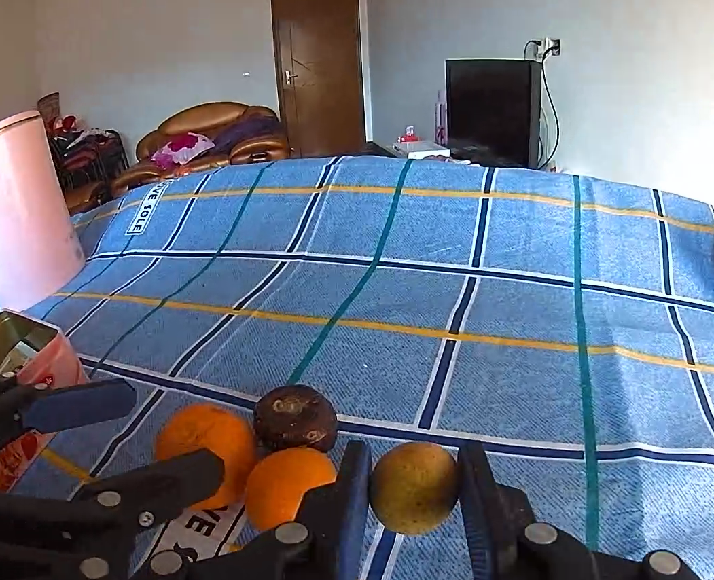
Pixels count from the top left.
pixel (672, 415) camera depth - 16.1 cm
range offset pixel (521, 3) behind pixel (601, 222) - 112.2 cm
more distant of pixel (412, 456) / pixel (357, 76) - Pixel (357, 76)
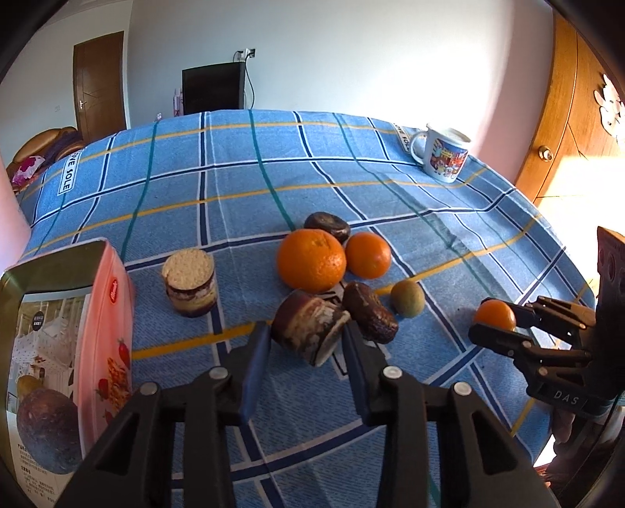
pixel (295, 227) camera depth - 21.3 cm
range offset pixel (424, 313) behind pixel (297, 409) - 5.5 cm
more distant of pixel (306, 383) / pixel (201, 246) - Pixel (201, 246)
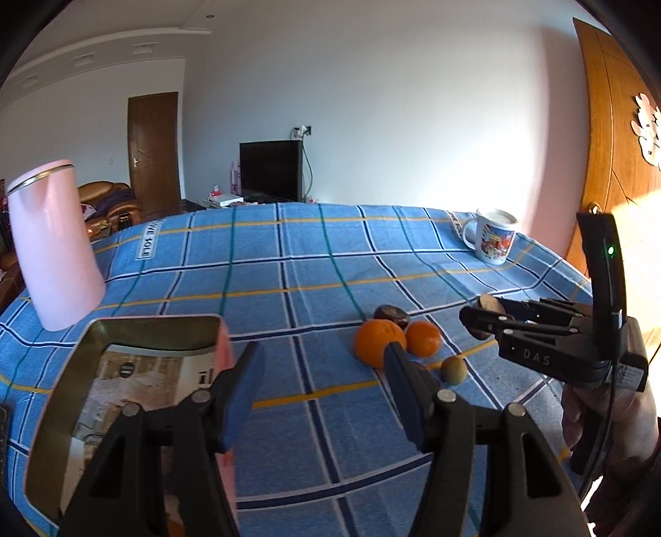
pixel (143, 150) camera depth - 283.4 cm
range offset pixel (398, 197) behind pixel (277, 355) - 109.1 cm
more distant of pixel (250, 284) / pixel (124, 200) - Pixel (124, 200)
